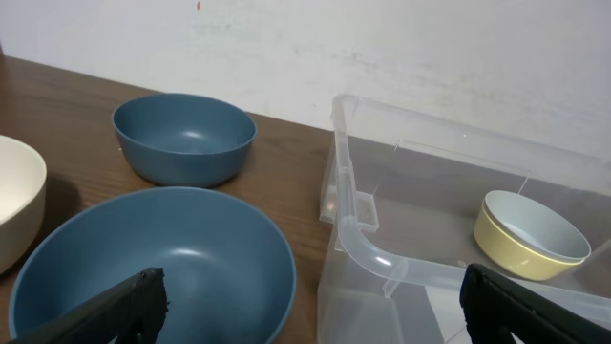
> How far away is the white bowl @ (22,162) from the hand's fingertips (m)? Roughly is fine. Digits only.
0.30
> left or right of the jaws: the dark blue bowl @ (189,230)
left
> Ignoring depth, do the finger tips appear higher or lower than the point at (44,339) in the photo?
higher
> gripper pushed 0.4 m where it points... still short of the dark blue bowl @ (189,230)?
no
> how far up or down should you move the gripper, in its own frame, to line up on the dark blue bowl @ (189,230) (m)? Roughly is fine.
down 0.10
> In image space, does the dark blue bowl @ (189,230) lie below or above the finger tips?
above
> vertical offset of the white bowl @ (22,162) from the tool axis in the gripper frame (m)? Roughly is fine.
down 0.04
